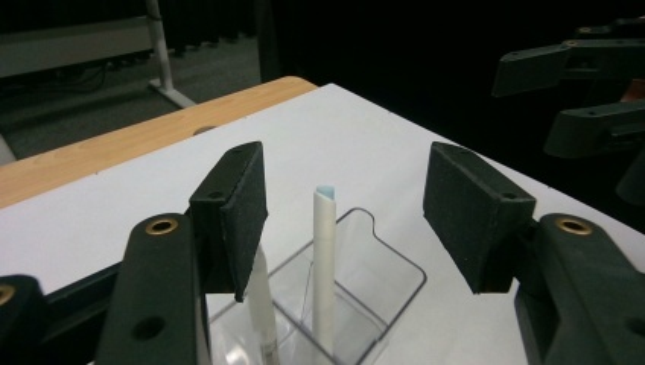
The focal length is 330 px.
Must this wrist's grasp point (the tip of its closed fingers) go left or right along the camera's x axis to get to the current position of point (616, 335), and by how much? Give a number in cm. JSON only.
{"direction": "right", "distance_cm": 3.1}

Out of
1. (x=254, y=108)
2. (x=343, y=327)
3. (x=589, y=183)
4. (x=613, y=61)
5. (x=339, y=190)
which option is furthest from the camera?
(x=589, y=183)

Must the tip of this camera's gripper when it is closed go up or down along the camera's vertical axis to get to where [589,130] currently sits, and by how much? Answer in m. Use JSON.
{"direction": "up", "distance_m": 0.025}

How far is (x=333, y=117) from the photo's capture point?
0.506 m

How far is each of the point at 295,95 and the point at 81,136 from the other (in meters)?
1.337

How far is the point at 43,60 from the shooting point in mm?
1371

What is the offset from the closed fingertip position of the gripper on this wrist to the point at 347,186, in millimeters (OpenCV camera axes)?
(20, 2, 279)

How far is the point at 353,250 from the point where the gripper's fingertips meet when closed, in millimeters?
130

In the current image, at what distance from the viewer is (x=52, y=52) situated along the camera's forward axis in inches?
54.27

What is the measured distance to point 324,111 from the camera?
51.9 centimetres

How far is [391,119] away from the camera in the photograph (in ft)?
1.716

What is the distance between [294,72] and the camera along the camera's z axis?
137.5 cm

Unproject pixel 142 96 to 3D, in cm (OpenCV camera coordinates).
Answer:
(-97.2, -46.4, 176.9)

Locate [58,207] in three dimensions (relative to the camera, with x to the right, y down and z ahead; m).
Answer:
(-0.253, 0.024, 0.314)

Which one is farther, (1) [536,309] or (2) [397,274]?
(2) [397,274]

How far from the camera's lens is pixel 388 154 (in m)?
0.451

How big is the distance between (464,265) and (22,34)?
179.7 centimetres

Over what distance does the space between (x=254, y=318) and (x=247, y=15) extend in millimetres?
2640

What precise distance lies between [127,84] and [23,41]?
567 millimetres

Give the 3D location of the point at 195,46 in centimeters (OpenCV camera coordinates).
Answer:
(-90.5, -97.1, 234.0)

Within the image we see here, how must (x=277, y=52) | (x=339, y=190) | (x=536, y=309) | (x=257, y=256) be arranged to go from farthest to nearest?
(x=277, y=52), (x=339, y=190), (x=257, y=256), (x=536, y=309)

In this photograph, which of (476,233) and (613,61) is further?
(613,61)

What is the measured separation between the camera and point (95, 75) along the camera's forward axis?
188.8 centimetres

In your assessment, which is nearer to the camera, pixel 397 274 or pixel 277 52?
pixel 397 274

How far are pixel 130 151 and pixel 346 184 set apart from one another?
10.89 inches

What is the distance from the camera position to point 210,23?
217.3cm

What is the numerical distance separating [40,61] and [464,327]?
1.808 meters
